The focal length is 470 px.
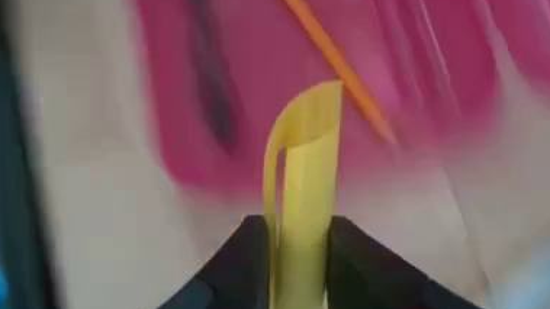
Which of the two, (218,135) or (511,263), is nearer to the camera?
(511,263)

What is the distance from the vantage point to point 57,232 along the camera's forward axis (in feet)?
0.735

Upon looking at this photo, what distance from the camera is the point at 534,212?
0.672 feet

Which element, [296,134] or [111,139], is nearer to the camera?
[296,134]

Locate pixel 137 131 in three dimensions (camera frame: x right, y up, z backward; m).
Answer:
(-0.070, 0.012, -0.236)

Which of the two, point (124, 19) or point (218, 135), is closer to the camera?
point (218, 135)

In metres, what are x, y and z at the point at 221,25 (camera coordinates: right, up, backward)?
(-0.028, 0.067, -0.247)

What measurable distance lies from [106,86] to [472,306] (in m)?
0.219

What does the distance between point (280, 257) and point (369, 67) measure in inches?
6.00

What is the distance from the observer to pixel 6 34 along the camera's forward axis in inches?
10.33

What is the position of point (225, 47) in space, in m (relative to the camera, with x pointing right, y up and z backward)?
(-0.026, 0.055, -0.243)

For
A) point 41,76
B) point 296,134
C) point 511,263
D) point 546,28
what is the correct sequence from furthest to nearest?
1. point 41,76
2. point 546,28
3. point 511,263
4. point 296,134

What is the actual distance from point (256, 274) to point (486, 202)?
0.162m

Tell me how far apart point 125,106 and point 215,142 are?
0.053 metres

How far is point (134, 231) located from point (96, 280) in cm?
2.9

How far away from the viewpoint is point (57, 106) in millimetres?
246

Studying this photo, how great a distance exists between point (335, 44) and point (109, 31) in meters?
0.122

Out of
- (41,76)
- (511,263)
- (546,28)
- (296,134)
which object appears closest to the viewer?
(296,134)

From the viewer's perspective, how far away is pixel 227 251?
8.6 cm

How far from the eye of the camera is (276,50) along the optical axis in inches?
9.44

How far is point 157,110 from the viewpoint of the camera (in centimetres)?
23.8

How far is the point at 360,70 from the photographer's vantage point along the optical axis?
230 millimetres

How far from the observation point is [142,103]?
0.240m
